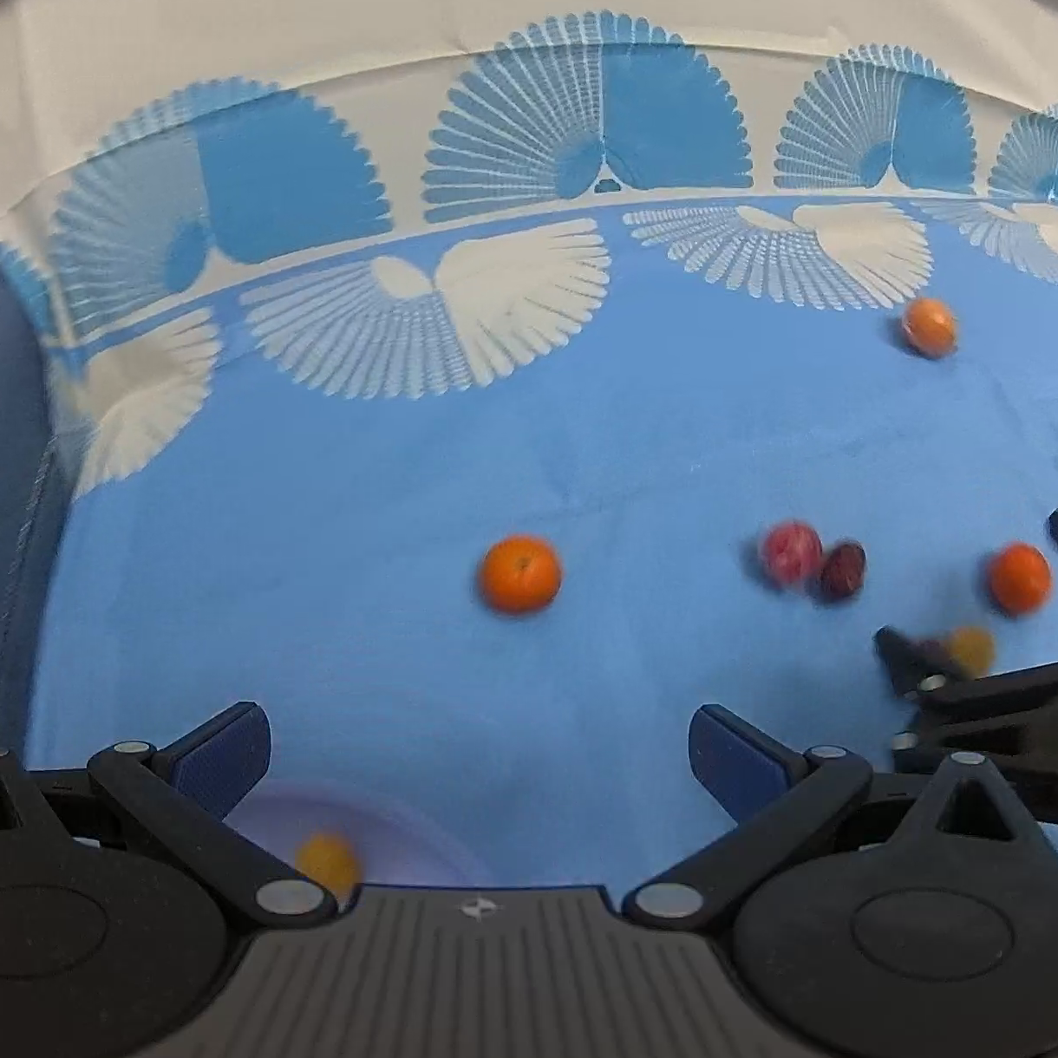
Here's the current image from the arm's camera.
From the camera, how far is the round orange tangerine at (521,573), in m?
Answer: about 0.301 metres
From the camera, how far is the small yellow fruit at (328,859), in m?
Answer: about 0.235 metres
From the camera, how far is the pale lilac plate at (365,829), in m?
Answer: about 0.243 metres
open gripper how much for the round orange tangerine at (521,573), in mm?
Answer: about 42 millimetres
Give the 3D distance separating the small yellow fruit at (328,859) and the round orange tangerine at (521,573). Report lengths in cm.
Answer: about 15.5 centimetres
